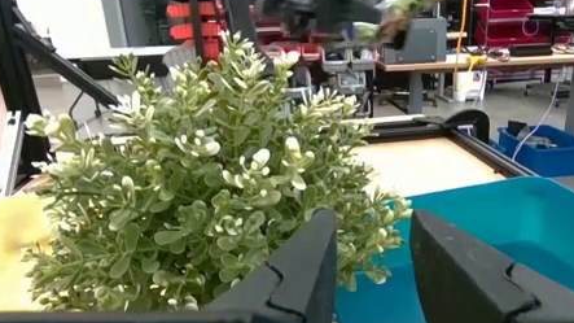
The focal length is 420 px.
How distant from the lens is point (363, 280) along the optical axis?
384mm

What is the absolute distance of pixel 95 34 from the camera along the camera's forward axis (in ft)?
14.642

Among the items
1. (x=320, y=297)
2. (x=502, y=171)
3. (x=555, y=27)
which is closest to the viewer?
(x=320, y=297)

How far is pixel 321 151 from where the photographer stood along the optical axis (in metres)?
0.201

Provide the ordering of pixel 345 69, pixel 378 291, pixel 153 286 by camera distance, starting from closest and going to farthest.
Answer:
pixel 153 286 → pixel 378 291 → pixel 345 69

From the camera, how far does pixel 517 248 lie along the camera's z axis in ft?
1.310

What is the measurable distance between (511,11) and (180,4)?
7.188ft

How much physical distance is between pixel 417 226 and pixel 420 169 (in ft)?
1.824

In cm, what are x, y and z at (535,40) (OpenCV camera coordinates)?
(176.4, -85.5, 276.2)

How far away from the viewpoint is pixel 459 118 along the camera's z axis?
2.439 ft

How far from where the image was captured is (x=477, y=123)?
0.731m

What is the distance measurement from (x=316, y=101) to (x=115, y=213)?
10.7 cm

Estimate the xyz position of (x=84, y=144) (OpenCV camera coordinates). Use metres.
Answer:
(-0.080, -0.007, 0.178)

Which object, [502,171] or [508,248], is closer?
[508,248]

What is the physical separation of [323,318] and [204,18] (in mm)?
2487

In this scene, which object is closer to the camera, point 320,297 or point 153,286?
point 320,297

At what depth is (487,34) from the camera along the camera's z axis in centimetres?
276.5

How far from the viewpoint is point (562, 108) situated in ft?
9.315

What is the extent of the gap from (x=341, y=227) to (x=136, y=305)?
8.9 centimetres

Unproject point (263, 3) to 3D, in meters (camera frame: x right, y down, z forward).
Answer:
(-0.023, -0.161, 0.429)

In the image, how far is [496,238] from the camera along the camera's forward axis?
40.2 cm

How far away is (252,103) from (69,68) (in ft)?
1.986
